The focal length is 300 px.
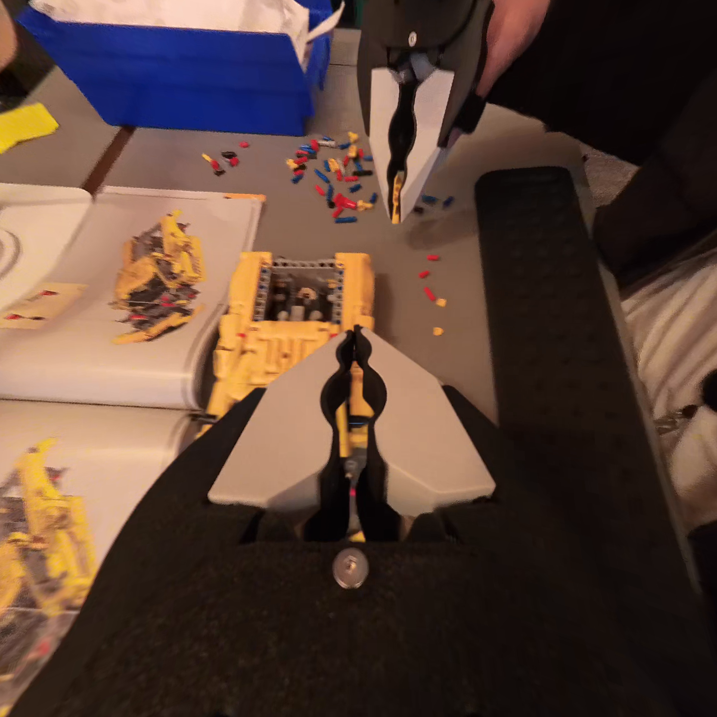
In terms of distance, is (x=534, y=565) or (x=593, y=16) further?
(x=593, y=16)

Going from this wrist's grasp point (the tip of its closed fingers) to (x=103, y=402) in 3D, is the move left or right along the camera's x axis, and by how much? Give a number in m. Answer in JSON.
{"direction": "left", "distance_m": 0.200}

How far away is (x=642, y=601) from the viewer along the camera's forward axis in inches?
7.15

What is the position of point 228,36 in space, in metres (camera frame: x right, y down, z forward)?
(-0.129, -0.319, 0.298)

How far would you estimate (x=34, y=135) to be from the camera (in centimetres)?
38.6

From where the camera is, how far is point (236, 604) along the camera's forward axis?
4.5 centimetres

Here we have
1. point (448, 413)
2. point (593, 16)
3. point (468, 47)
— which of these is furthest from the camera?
point (593, 16)

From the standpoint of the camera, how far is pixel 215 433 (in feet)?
0.260

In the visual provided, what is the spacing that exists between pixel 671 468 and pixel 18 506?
0.470 meters

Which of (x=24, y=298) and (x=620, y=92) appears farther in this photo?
(x=24, y=298)

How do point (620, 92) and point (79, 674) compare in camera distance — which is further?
point (620, 92)

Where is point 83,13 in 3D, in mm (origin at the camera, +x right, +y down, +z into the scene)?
(-294, -368, 321)

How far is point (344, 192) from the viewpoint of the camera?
0.353m

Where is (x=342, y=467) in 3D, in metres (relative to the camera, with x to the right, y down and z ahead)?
(-0.011, 0.075, 0.208)

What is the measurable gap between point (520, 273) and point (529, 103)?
0.485 feet

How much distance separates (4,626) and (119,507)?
9.3 cm

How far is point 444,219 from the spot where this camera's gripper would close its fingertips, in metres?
0.252

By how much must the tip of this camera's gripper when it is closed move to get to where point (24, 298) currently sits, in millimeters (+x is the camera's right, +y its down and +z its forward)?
(-307, -41, 125)

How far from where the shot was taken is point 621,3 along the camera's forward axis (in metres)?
0.208

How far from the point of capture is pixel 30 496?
0.205m

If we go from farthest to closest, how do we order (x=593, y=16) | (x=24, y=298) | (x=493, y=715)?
1. (x=24, y=298)
2. (x=593, y=16)
3. (x=493, y=715)

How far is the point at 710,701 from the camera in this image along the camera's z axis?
0.163 metres

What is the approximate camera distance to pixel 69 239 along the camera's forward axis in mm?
318

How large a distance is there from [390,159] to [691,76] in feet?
0.758

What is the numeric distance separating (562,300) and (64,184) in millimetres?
557

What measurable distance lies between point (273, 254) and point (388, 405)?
27.7 centimetres

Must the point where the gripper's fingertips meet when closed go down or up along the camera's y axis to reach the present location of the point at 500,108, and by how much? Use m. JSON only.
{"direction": "up", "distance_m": 0.333}
